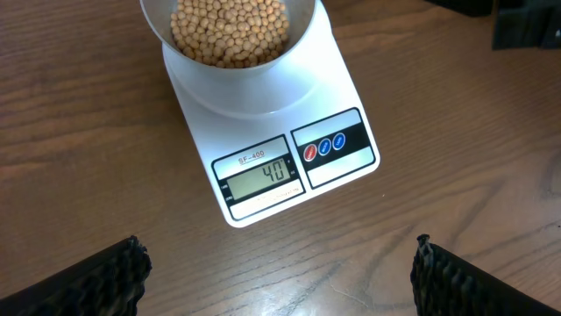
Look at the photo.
> What's the camera's distance to the spot at <194, 157>? A rough figure will do. Spell it out.
twenty-six centimetres
> The spot at <307, 39> vs the spot at <472, 252>: is the first one farther from the camera? (yes/no)
no
> How far away from the viewer does the spot at <69, 155> sit? A rough figure will do. Spell it out.
twenty-four centimetres
> Can you measure the scale @ <345, 88> to the spot at <307, 39>? A rough figure will do. Spell it out.
six centimetres
> How far does the camera sit from the scale @ <345, 88>? A rough figure will do. Spell it out.
twenty-six centimetres
